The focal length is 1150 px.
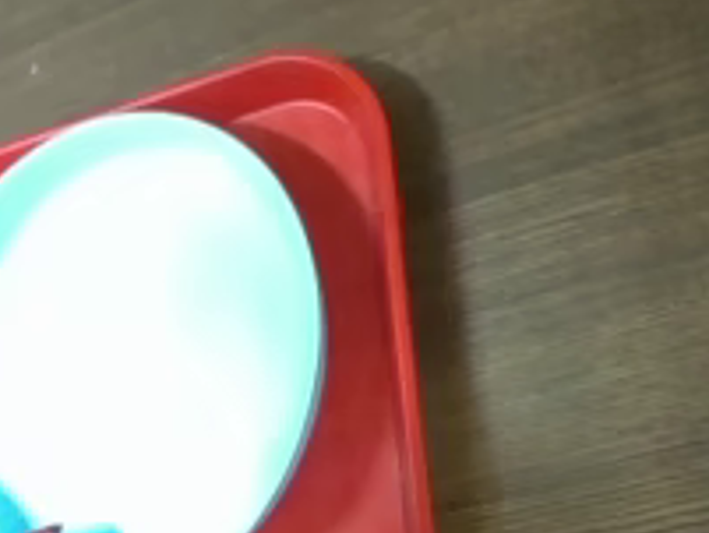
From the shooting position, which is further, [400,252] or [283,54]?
[283,54]

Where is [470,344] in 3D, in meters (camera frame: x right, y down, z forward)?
(0.039, 0.025, 0.369)

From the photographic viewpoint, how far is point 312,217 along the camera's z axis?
1.347 feet

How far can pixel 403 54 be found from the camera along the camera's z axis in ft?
1.35

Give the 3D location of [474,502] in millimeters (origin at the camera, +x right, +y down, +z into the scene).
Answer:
(38, 74, 354)

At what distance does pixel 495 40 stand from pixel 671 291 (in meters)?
0.11

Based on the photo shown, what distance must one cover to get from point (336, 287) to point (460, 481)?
0.08m

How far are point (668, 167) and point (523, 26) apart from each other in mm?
76

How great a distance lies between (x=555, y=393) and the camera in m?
0.35

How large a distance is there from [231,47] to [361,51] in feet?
0.20

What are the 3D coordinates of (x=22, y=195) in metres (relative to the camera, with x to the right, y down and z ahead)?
(-0.126, -0.027, 0.462)

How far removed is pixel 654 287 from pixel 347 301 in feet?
0.35

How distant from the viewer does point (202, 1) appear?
468 millimetres

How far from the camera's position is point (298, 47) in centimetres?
43.7

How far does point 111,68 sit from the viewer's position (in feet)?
1.59

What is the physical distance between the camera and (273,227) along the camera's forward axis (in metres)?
0.41

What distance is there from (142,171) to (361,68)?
93mm

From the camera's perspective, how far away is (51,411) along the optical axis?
1.459 ft

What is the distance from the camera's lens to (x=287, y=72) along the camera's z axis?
41.9cm
